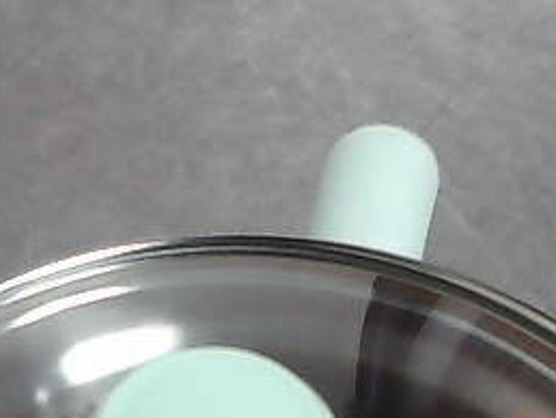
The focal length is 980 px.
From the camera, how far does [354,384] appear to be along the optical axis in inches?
6.54

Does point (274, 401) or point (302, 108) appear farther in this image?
point (302, 108)

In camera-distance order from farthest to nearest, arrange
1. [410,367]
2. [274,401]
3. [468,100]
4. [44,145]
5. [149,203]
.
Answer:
[468,100]
[44,145]
[149,203]
[410,367]
[274,401]

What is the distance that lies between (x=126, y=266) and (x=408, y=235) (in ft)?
0.294

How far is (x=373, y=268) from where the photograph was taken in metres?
0.179

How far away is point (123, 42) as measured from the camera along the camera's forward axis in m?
0.529

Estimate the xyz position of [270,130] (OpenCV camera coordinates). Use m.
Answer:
(-0.004, -0.038, 0.473)

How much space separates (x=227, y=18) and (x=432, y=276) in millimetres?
396

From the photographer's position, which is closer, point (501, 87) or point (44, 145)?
point (44, 145)

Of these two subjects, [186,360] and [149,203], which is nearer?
[186,360]

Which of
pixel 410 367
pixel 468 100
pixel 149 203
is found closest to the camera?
pixel 410 367

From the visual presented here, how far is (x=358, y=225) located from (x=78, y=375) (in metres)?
0.097

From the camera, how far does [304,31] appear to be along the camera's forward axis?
540 mm

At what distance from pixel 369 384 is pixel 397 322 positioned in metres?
0.013

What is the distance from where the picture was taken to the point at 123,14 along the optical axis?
0.550 metres

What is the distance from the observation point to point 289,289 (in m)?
0.178

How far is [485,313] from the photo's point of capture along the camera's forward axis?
17.0 cm

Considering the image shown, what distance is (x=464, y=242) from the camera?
41.8cm

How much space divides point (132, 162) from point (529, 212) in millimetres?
179

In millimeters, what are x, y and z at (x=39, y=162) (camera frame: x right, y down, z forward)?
(-111, -22, 451)

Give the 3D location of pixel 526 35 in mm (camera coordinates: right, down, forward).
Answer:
(133, -94, 539)

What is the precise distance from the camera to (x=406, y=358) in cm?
16.8
